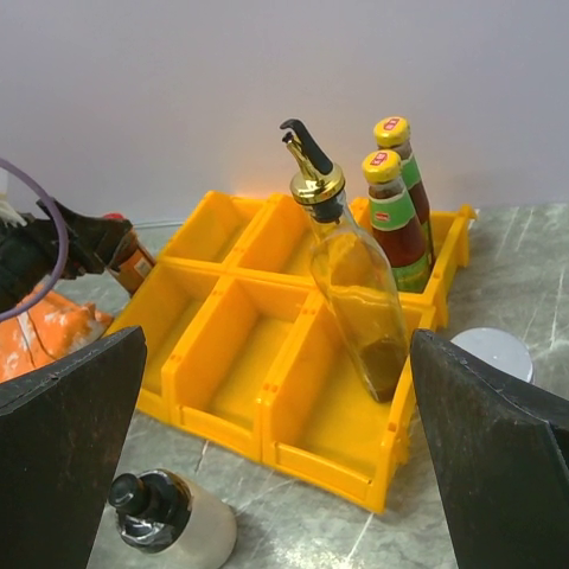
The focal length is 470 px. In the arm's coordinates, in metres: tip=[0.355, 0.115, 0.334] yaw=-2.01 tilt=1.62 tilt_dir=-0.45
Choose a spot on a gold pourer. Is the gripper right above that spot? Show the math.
Gold pourer: pixel (353, 286)
Spot straight below the gripper: (424, 562)
Error right in the picture ≈ 0.000 m
Error up in the picture ≈ 0.144 m
Picture right, in the arm's axes = (cos(yaw), sin(yaw)) = (cos(-2.01), sin(-2.01)) = (-0.425, -0.905)
Picture up, in the arm's axes = (-sin(yaw), cos(yaw)) = (0.905, -0.425)
Move = error right · picture right + error up · picture up = 0.000 · (-0.425, -0.905) + 0.144 · (0.905, -0.425) = (0.130, -0.061) m
Target = tip + move = (0.355, 0.115) + (0.130, -0.061) = (0.485, 0.054) m
Distance to move = √(0.130² + (-0.061)²) = 0.144 m
Lined up (within 0.02 m)? 0.144 ≥ 0.02, so no
